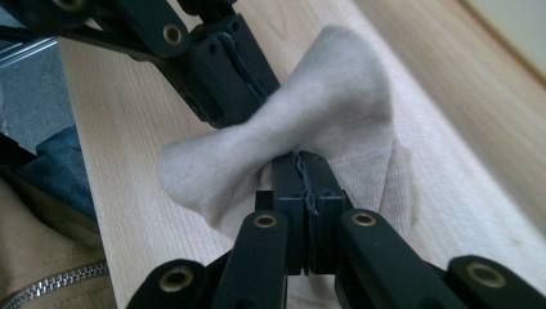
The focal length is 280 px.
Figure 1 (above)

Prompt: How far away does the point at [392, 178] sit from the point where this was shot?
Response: It's about 103 millimetres away.

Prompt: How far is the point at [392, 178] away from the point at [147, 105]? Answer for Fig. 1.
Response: Around 127 millimetres, point to point.

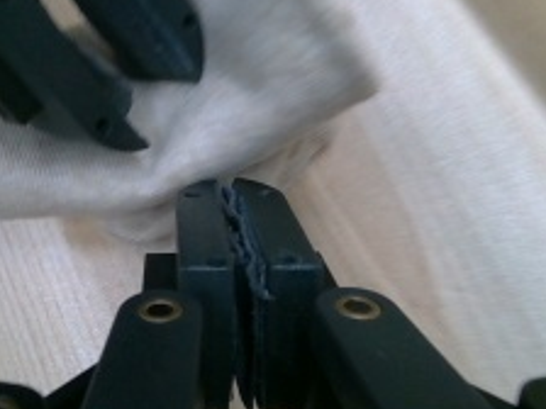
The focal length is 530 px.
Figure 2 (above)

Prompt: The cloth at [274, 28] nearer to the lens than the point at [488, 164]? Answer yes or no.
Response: Yes.

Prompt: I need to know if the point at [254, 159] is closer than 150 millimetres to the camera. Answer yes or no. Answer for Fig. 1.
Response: Yes.

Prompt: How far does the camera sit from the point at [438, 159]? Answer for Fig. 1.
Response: Estimated at 123 millimetres.

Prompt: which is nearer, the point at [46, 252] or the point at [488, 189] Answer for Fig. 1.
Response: That's the point at [488, 189].

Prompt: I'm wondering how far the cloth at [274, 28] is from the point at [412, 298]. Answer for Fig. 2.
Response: Around 68 millimetres.

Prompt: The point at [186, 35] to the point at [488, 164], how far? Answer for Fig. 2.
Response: I'd say 77 millimetres.

